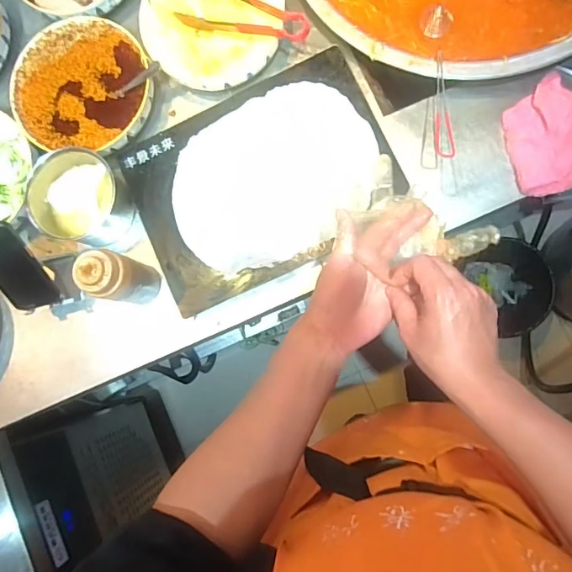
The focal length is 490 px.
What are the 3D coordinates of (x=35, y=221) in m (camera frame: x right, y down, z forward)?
(-0.377, -0.097, 0.741)

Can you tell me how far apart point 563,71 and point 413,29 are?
0.24 m

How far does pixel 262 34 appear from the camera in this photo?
2.449 ft

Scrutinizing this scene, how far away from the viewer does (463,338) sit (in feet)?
1.43

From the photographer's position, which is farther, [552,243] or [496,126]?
[552,243]

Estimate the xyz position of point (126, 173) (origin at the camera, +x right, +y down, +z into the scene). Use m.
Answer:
(-0.255, -0.180, 0.789)

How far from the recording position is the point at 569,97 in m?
0.73

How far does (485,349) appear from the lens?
43.7 centimetres

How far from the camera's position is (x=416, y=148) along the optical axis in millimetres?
763

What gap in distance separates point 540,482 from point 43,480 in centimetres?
82.2

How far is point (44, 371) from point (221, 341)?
2.021 ft

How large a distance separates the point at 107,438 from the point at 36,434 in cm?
24.9

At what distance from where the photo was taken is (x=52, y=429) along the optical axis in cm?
96.3

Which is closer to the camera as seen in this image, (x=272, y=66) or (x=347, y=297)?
(x=347, y=297)

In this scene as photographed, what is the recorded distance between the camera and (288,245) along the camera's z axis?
2.456 feet

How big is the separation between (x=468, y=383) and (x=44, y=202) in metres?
0.67

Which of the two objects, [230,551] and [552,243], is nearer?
[230,551]

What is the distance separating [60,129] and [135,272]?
0.30m

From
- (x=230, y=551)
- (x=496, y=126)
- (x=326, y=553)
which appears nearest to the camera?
(x=326, y=553)

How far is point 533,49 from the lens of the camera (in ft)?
2.35

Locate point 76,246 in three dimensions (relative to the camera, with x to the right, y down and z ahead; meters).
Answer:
(-0.349, -0.067, 0.821)

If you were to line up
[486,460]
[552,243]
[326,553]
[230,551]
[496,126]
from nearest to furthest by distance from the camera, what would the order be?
[326,553], [230,551], [486,460], [496,126], [552,243]

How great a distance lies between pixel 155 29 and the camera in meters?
0.79
